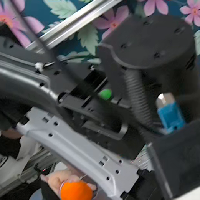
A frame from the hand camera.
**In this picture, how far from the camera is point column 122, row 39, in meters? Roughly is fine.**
0.20

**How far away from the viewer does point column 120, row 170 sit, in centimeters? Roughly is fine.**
45

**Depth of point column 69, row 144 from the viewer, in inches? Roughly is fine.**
18

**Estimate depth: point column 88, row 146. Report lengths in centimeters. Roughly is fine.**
44

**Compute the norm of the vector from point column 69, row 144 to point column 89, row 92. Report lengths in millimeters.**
175

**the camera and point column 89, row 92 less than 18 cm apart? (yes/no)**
no

